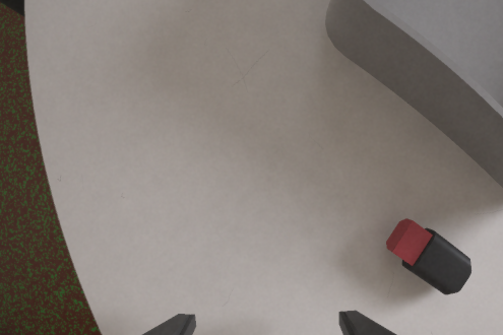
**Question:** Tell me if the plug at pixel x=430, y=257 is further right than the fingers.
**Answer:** Yes

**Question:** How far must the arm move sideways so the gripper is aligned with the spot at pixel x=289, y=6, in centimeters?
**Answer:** Right by 1.1 centimeters

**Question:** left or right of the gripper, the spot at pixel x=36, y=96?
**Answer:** Left

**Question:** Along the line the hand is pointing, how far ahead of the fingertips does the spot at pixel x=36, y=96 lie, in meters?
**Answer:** 0.022 meters

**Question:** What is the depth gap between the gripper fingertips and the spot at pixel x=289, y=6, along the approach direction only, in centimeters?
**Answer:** 2.4 centimeters

